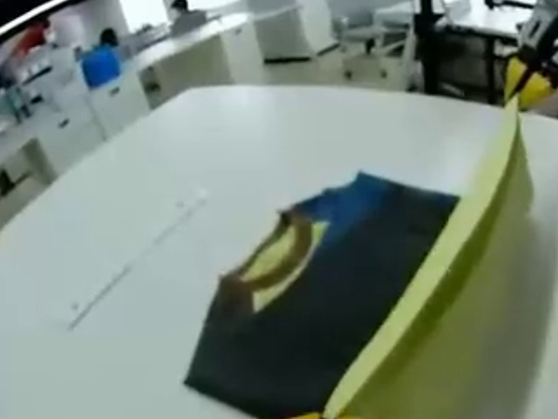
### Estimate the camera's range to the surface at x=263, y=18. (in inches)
Around 120.1 in.

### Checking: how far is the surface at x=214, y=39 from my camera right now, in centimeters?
278.3 cm from the camera.

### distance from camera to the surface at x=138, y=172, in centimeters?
73.2 cm, roughly.

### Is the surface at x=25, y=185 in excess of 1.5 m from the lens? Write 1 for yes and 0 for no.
1

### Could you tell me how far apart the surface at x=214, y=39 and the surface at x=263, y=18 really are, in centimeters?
They're about 56.8 cm apart.

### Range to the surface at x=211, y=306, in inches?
Roughly 15.0 in from the viewpoint.

